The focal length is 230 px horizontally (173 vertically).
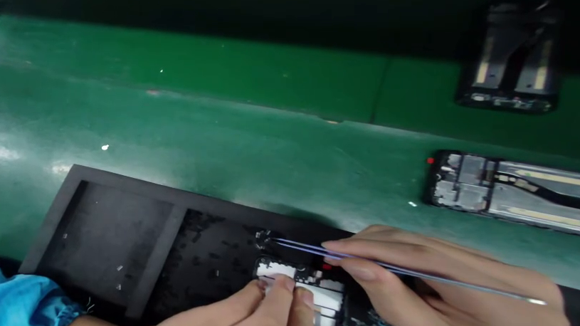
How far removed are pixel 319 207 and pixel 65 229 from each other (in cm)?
27.4

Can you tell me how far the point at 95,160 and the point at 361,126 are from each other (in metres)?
0.300

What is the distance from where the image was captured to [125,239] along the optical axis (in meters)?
0.192

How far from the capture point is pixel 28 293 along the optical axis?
4.33 inches

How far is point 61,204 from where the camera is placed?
155 mm

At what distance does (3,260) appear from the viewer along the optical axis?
135mm

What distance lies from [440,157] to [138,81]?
0.338m

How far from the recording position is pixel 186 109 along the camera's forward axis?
258 millimetres

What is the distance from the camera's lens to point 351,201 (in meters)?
0.305

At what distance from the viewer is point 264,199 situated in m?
0.270

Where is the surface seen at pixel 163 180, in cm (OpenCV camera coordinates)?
(-12.2, 2.5, 23.0)

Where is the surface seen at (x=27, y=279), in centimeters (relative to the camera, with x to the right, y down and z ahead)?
(-20.7, 14.4, 11.7)

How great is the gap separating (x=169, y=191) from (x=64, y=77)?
0.833 ft

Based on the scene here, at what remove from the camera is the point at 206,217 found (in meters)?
0.230

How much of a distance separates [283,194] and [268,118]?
114 millimetres

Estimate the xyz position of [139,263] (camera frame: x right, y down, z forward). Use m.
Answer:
(-0.132, 0.138, 0.194)

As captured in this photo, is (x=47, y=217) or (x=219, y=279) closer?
(x=47, y=217)

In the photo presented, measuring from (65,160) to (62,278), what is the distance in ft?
0.577

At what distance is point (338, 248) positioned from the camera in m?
0.196
